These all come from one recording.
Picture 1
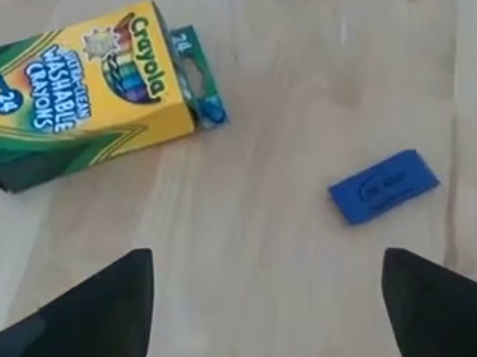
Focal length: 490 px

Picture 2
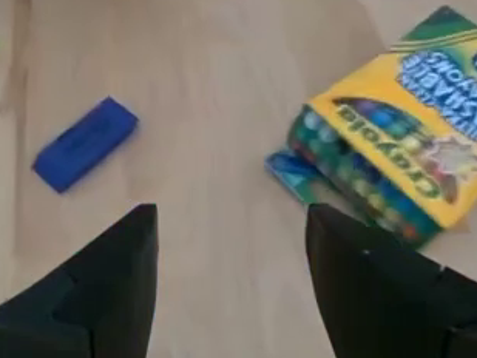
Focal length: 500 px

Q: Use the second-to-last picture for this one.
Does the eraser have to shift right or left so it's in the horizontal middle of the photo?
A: Left.
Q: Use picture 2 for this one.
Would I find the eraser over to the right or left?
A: Left.
